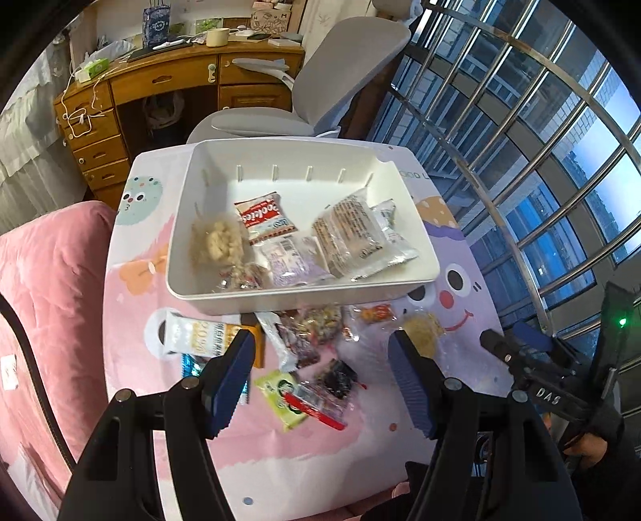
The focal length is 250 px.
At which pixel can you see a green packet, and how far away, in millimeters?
[280,394], 250 millimeters

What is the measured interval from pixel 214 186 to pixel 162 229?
4.47 inches

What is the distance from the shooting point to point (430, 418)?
0.07 meters

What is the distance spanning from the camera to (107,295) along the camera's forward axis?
257 mm

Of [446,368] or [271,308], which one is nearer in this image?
[271,308]

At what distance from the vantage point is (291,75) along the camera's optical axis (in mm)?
785

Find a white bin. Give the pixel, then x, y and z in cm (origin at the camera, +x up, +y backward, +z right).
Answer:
(404, 200), at (10.7, -34.5, 12.8)

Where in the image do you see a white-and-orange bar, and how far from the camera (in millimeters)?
(200, 334), 256 millimeters

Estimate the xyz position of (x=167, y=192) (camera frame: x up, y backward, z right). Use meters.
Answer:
(0.137, -0.350, -0.259)

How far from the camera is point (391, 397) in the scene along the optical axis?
0.29m

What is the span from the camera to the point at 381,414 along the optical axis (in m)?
0.28

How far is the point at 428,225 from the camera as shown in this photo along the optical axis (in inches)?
17.53

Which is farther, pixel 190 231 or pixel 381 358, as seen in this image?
pixel 381 358

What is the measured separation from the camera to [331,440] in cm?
25.1

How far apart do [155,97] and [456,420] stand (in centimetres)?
166.6

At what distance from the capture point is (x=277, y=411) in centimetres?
24.2

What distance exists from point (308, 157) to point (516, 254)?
18.80 inches

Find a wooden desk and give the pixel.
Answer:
(160, 80)

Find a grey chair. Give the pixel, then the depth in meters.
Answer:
[340,80], 0.500 meters

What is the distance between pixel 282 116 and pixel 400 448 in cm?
105.4

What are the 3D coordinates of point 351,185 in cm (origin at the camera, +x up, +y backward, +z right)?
(16.0, -43.6, 5.9)

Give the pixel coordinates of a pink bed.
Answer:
(48,300)

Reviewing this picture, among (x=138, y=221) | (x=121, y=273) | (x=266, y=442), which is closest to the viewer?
(x=266, y=442)
